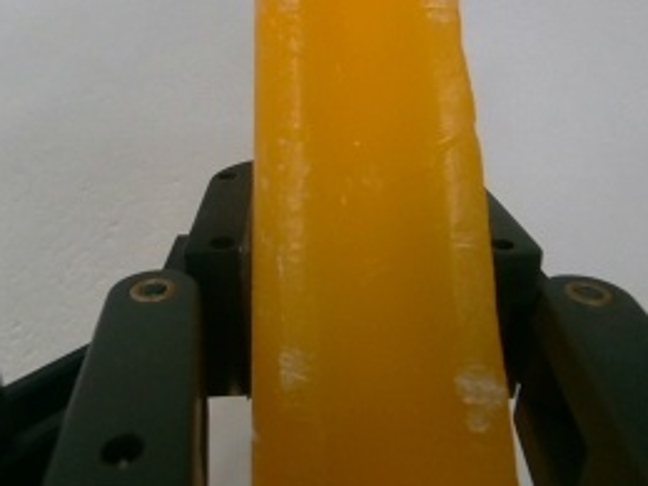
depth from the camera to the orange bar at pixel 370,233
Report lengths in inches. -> Approximately 3.0 inches.
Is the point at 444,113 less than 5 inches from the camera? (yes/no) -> Yes.
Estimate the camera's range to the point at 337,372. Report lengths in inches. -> Approximately 2.8 inches.
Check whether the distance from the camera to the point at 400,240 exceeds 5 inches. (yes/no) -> No.
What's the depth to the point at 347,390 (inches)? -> Approximately 2.8 inches.
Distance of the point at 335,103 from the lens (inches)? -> Approximately 3.2 inches.
